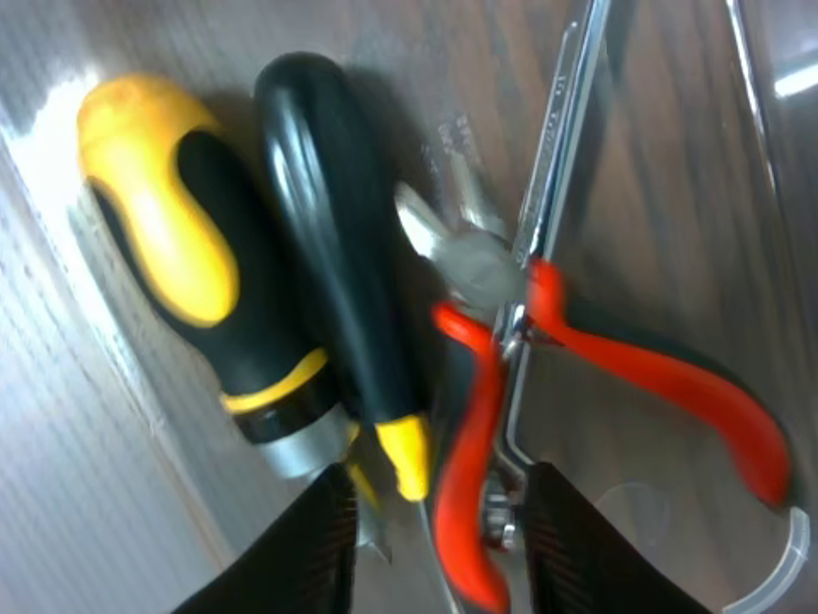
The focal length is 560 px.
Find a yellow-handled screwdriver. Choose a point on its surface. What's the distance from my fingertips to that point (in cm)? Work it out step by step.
Where the fingertips would meet: pixel (436, 507), depth ~ 9.5 cm
Yellow-handled screwdriver: pixel (167, 178), depth ~ 9.5 cm
Ahead = object depth - fingertip depth = 9.5 - 9.5 = 0.0 cm
Right of the fingertips ~ -4.6 cm
Down from the fingertips ~ -5.7 cm
Distance = sqrt(ahead**2 + right**2 + down**2) = sqrt(0.0**2 + (-4.6)**2 + (-5.7)**2) = 7.3 cm
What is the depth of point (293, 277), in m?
0.109
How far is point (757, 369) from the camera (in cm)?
14.2
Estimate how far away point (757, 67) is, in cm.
12.5
